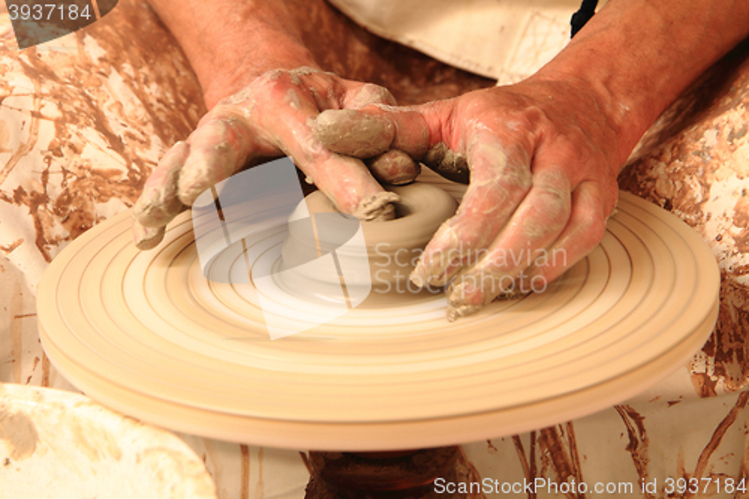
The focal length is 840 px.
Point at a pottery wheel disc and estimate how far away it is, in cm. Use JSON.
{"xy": [373, 351], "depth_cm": 45.4}
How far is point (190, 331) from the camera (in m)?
0.481
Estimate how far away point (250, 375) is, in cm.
43.5
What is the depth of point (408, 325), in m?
0.482
